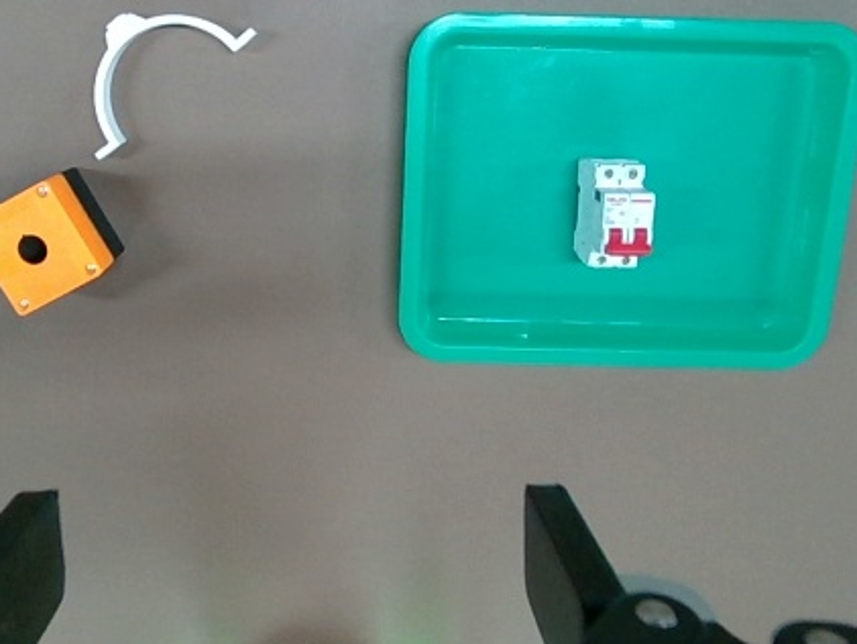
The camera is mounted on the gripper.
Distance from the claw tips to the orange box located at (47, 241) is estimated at 44.4 cm.
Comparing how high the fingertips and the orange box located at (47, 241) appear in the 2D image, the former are lower.
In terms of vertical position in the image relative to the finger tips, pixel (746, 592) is further down.
